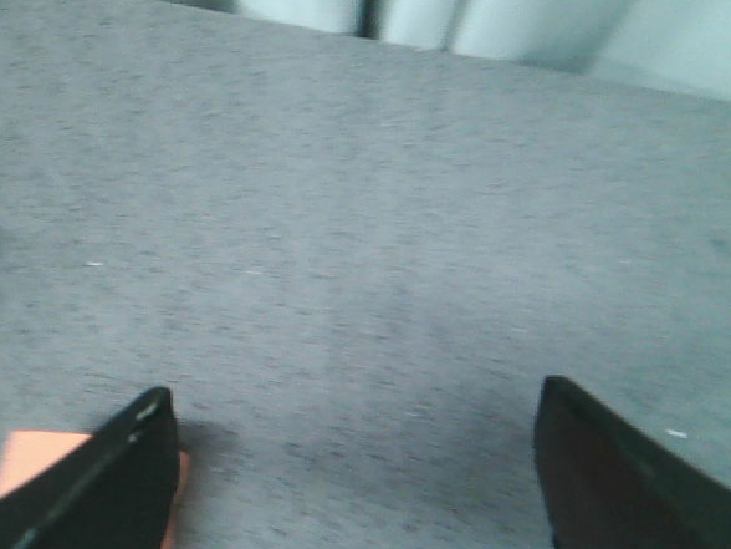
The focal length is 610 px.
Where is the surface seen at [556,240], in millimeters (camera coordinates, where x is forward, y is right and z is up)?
(367, 114, 20)

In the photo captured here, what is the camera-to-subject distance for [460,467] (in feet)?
1.02

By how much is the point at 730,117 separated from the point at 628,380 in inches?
8.05

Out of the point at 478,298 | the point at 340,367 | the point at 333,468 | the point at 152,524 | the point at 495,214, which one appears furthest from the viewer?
the point at 495,214

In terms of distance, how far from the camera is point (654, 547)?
2.93 inches

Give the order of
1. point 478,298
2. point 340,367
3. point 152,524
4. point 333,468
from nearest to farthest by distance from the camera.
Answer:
1. point 152,524
2. point 333,468
3. point 340,367
4. point 478,298

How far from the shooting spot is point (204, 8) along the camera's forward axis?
42.8cm

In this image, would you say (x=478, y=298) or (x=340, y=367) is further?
(x=478, y=298)

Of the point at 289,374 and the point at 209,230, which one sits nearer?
the point at 289,374

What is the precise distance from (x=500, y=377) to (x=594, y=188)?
139 millimetres

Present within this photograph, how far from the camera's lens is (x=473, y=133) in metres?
0.40

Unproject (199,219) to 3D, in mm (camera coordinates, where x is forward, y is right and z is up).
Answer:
(357, -97, 32)

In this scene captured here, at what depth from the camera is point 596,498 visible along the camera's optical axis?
9.1cm

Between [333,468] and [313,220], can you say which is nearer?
[333,468]

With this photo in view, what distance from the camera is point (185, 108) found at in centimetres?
38.8

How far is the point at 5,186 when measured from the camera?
0.36 meters

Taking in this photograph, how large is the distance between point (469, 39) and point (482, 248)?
149mm

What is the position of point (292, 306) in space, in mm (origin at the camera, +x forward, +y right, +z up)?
(340, -41, -18)

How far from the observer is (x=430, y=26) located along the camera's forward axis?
1.324 ft

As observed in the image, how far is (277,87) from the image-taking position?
399 millimetres

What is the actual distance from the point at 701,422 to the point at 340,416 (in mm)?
191

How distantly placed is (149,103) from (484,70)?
0.22 metres

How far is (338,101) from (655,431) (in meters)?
0.27
